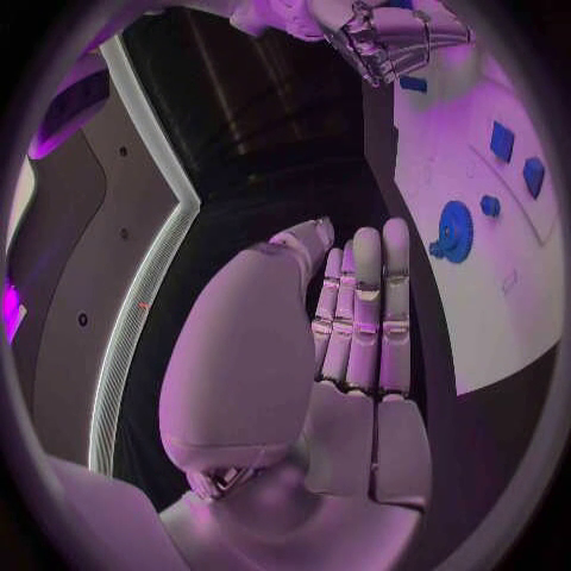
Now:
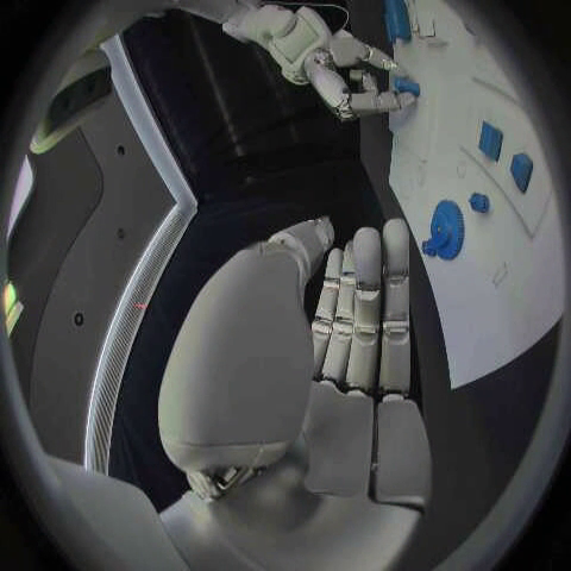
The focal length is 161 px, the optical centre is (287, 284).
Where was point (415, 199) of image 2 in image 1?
[422, 198]
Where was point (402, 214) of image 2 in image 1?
[408, 214]
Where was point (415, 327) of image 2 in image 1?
[421, 331]
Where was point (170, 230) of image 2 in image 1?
[173, 229]
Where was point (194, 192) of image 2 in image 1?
[197, 191]
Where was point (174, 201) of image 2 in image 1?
[177, 200]
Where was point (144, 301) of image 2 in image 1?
[148, 301]
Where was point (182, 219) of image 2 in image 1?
[185, 218]
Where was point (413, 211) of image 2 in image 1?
[420, 210]
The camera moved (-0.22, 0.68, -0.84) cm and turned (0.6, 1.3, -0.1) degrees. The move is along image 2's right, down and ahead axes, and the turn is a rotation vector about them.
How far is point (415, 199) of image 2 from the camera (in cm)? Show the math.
Match in image 1: (422, 198)
Lens distortion: too large to triangulate
Depth ≈ 21.5 cm
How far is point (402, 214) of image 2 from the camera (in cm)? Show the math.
Match in image 1: (408, 214)
Lens distortion: too large to triangulate
Depth ≈ 28.5 cm
